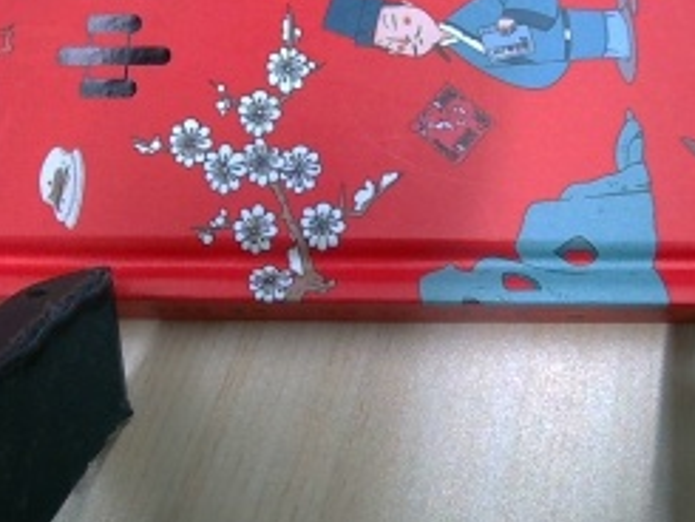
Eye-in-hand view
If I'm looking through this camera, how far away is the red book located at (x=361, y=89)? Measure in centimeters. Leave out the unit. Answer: 8.8
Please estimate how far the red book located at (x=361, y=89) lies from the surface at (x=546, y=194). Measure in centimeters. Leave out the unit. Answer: 3.0
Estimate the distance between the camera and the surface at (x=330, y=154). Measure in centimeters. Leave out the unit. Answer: 8.7
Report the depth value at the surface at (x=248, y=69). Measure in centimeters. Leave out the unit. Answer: 9.0
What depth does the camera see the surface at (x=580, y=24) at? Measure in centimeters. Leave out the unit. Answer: 9.0
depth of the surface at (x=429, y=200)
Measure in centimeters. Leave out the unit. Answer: 8.5
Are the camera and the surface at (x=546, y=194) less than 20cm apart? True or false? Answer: True.
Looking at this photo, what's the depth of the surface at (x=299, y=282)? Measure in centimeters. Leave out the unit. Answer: 8.3
